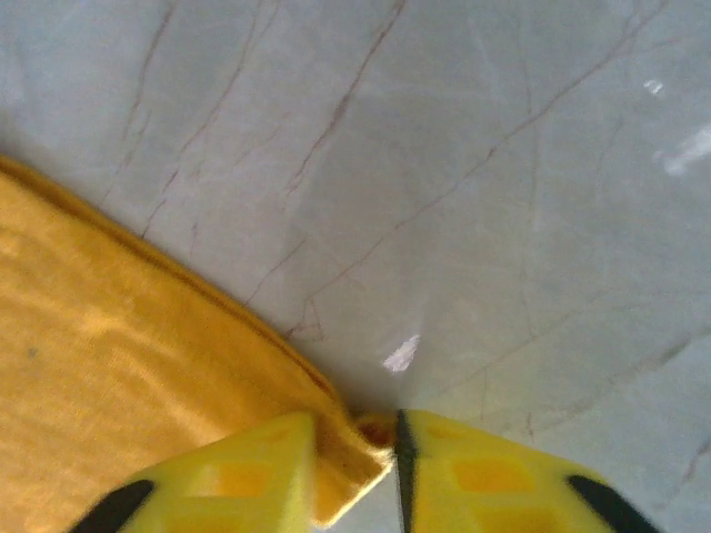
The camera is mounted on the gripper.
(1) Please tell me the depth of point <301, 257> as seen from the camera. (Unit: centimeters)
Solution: 7.5 cm
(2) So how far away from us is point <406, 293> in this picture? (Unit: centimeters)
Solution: 7.5 cm
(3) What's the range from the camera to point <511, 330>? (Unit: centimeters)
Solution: 7.4 cm
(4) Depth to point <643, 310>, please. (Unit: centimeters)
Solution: 6.6 cm
